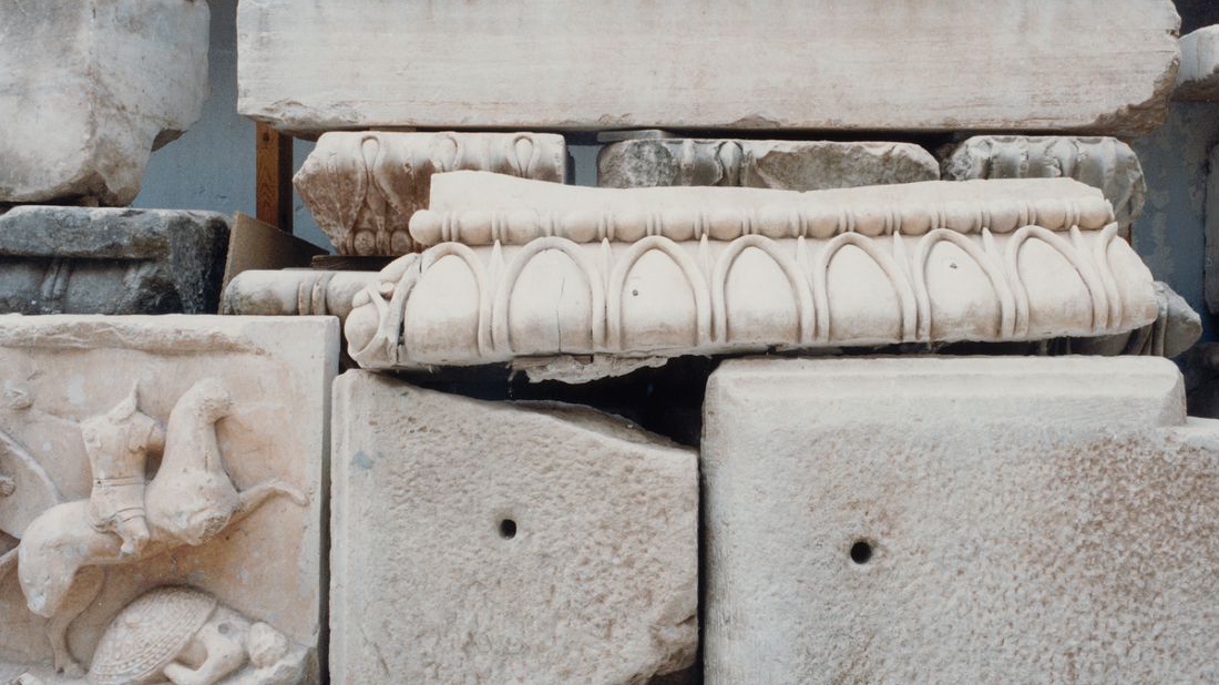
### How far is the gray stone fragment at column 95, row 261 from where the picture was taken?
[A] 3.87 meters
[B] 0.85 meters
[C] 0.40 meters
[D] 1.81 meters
[D]

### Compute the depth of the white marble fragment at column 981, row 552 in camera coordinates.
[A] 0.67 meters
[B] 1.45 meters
[B]

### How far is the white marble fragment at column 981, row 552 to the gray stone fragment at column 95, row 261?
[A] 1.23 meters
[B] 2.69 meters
[A]

